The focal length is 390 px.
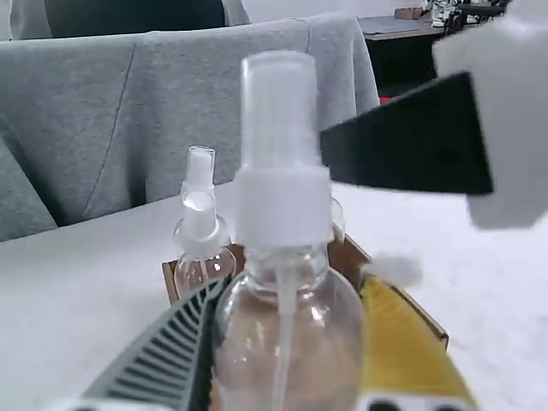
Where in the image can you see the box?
(169, 276)

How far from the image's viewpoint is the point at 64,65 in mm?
368

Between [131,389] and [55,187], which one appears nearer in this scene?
[131,389]

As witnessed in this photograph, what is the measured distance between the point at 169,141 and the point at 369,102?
268 mm

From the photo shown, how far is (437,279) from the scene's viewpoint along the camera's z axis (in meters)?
0.319

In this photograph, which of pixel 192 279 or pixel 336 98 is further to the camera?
pixel 336 98

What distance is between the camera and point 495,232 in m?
0.365

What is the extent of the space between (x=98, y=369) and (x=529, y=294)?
328 mm

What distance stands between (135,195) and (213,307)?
14.50 inches

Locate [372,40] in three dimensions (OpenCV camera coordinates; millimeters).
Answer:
(363, -550, 1332)

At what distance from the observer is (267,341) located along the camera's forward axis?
0.318ft

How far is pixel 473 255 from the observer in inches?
13.44

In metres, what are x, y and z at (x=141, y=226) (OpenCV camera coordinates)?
(-0.132, 0.026, 0.410)

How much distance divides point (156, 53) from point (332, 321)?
1.164 ft

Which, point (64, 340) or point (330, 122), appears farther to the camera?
point (330, 122)

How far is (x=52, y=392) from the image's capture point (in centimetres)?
26.0

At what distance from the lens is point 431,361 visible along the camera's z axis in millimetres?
86

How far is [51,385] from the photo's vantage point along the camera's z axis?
0.867ft
